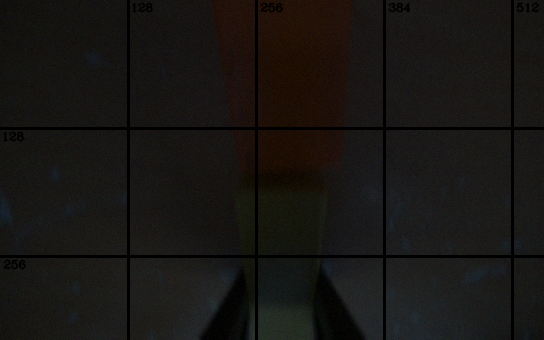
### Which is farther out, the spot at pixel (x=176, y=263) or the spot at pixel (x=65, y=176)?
The spot at pixel (x=176, y=263)

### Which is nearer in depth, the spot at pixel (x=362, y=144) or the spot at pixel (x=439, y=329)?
The spot at pixel (x=362, y=144)

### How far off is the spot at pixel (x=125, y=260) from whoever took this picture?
About 8.9 cm

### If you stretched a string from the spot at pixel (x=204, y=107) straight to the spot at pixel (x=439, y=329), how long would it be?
About 17.2 cm

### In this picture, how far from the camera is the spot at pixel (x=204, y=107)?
About 6.0 cm

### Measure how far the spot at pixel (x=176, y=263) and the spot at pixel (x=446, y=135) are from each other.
About 12.0 cm

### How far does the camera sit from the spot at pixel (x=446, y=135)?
About 6.3 cm

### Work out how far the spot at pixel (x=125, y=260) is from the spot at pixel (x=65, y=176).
About 4.2 cm

